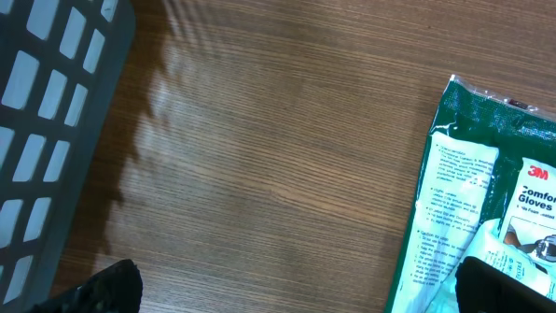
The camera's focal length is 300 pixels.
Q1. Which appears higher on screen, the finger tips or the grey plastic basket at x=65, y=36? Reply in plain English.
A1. The grey plastic basket at x=65, y=36 is higher in the photo.

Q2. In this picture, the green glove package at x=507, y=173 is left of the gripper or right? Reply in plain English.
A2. For alignment with the green glove package at x=507, y=173, the direction of travel is right.

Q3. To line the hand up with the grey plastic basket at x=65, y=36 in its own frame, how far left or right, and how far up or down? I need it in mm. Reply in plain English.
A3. The alignment correction needed for the grey plastic basket at x=65, y=36 in the tool frame is 127 millimetres to the left and 65 millimetres up.

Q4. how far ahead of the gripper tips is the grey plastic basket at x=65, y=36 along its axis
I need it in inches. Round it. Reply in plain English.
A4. Moving straight along its axis, the tool tip reaches the level of the grey plastic basket at x=65, y=36 after 4 inches.

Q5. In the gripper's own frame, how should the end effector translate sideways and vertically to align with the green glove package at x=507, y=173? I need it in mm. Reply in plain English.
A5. The sideways and vertical offset from the gripper's axis to the green glove package at x=507, y=173 is 162 millimetres to the right and 33 millimetres down.

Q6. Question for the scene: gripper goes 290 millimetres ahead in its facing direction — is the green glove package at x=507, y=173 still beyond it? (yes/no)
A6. No.

